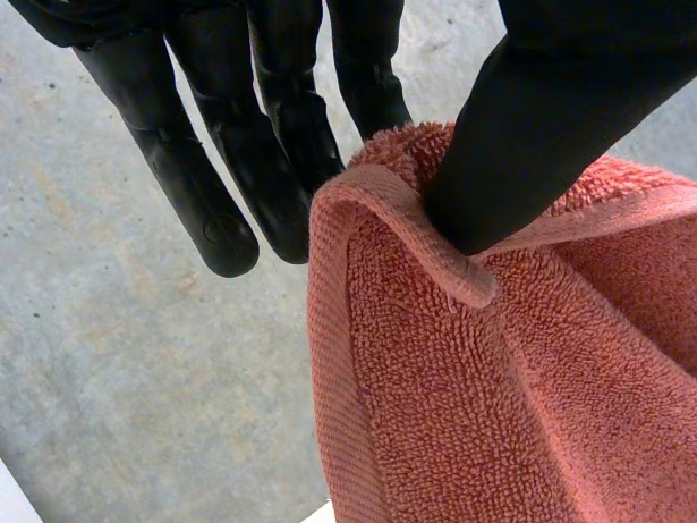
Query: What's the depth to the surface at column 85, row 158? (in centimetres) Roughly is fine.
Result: About 62 cm.
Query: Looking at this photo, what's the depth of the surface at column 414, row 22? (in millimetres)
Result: About 789 mm.
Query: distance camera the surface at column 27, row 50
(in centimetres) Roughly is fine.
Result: About 61 cm.
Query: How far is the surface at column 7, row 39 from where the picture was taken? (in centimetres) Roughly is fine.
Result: About 60 cm.
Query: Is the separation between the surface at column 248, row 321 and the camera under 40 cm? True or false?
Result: False.
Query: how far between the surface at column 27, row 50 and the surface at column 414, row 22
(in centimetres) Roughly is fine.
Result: About 60 cm.
